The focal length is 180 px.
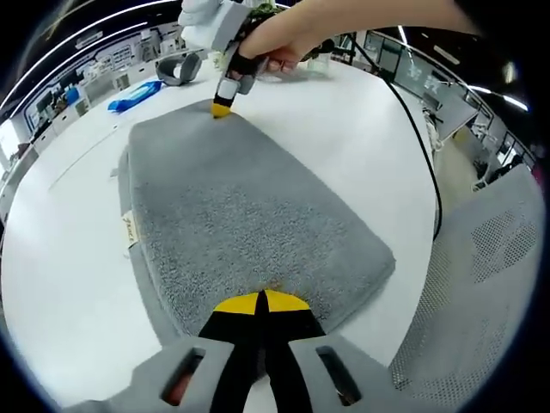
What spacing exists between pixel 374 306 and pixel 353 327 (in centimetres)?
2.6

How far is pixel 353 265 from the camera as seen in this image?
11.6 centimetres

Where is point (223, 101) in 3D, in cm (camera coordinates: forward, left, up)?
(20.2, 5.9, 14.1)

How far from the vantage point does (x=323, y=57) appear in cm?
47.2

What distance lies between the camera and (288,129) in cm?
25.4

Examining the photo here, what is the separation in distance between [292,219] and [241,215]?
0.039 m

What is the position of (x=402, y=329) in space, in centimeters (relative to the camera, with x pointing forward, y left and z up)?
(10.4, -12.1, -10.8)

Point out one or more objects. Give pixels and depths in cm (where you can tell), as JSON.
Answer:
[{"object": "grey mesh chair", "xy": [491, 284]}, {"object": "plain white table", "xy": [60, 257]}, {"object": "small cream label", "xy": [129, 230], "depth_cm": 14.1}]

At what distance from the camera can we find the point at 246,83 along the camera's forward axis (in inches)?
7.38

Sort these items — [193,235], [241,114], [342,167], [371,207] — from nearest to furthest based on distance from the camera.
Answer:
[193,235] < [371,207] < [342,167] < [241,114]

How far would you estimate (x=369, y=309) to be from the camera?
0.388ft

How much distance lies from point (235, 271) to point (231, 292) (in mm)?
14

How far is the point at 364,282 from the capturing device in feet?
0.358

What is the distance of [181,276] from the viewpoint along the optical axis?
0.109 m

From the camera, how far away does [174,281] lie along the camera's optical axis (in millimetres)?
106

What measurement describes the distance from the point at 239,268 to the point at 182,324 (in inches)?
2.22

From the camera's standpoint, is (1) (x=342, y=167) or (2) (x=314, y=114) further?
(2) (x=314, y=114)

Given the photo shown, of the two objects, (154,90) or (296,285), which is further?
(154,90)
